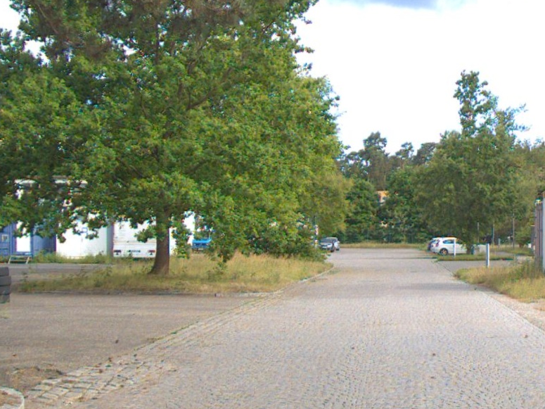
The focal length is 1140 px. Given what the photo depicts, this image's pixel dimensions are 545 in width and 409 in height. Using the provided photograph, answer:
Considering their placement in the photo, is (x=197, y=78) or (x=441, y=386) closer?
(x=441, y=386)

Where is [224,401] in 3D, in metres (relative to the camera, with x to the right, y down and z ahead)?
(-0.44, 1.77, 10.82)

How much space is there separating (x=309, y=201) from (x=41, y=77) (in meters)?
27.1

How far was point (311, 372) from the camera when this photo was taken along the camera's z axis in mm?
13071

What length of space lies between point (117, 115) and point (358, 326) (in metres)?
13.4

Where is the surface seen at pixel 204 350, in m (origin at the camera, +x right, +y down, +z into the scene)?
(-0.93, 1.93, 15.91)

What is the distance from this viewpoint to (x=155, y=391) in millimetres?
11806

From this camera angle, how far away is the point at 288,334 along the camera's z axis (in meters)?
18.2

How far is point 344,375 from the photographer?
500 inches

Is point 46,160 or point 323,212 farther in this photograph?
point 323,212

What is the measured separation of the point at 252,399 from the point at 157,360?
12.4 feet

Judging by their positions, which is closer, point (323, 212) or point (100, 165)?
point (100, 165)

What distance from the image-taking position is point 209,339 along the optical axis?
1770 centimetres

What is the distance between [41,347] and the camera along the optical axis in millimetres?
16066

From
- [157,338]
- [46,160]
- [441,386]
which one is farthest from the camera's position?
[46,160]

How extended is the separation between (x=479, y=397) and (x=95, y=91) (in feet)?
74.7

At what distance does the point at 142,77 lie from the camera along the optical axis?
3101cm

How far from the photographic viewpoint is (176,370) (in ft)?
44.6

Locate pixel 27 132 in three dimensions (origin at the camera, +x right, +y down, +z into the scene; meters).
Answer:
(-6.13, -1.72, 29.81)

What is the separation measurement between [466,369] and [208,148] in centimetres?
1889

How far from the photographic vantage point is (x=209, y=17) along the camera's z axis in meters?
13.4

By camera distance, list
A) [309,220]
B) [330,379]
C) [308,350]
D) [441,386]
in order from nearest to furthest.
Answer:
[441,386], [330,379], [308,350], [309,220]

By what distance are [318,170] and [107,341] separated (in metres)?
35.9
